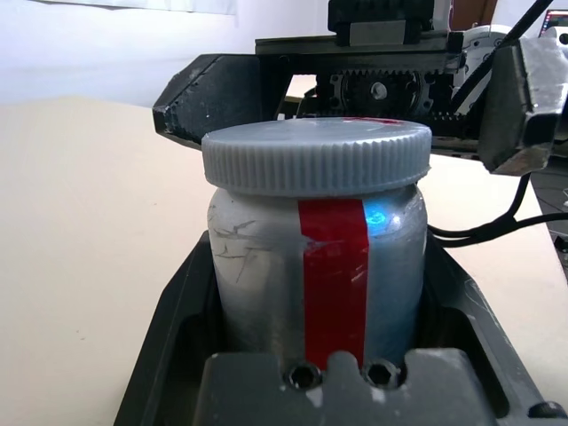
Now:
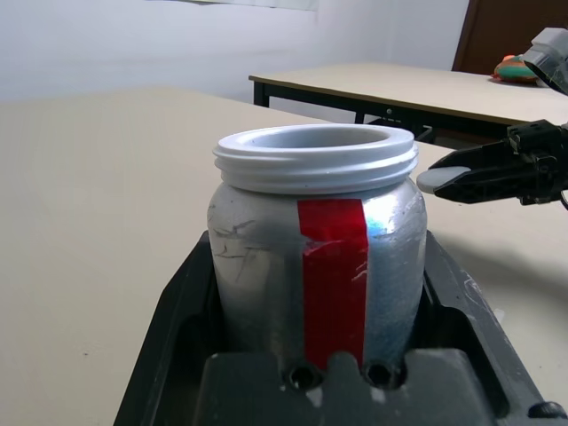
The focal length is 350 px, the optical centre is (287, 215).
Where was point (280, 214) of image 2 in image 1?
moved
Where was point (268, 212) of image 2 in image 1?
moved
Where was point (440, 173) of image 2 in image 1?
hidden
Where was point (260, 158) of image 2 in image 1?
moved
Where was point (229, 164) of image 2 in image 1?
moved
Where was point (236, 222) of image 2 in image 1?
moved
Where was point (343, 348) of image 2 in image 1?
on the gripper
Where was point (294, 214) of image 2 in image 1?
moved
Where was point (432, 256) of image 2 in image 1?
on the gripper
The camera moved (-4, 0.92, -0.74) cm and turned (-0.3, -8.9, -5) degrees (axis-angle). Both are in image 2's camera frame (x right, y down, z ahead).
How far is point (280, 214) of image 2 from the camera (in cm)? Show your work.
In image 1: it moved, so can't triangulate
Estimated depth ≈ 7.3 cm
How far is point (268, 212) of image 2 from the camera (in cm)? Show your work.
In image 1: it moved, so can't triangulate
Estimated depth ≈ 7.4 cm
